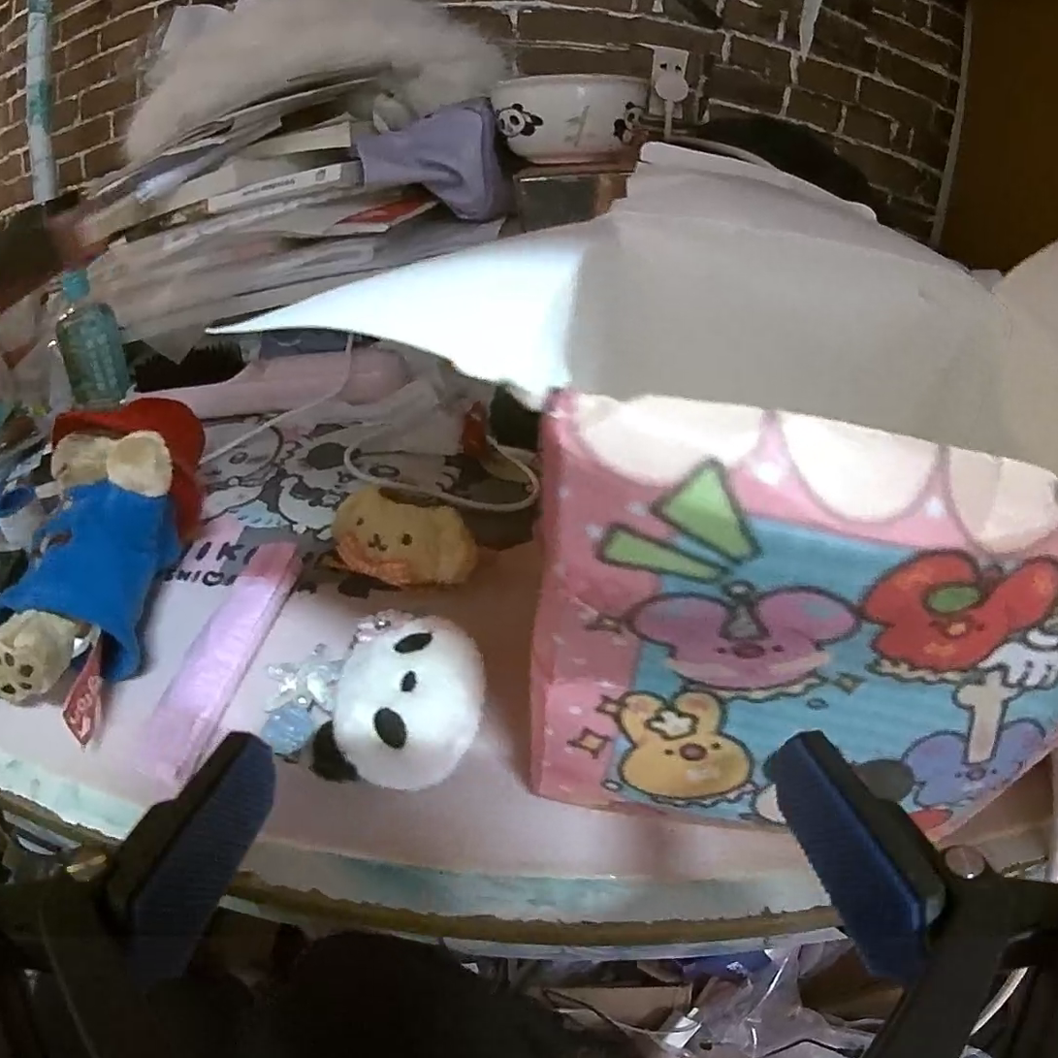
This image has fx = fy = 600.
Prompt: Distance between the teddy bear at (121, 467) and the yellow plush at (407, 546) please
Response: 11.8 cm

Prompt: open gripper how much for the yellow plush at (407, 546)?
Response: 3.4 cm

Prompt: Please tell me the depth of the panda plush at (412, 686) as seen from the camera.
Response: 17.2 cm

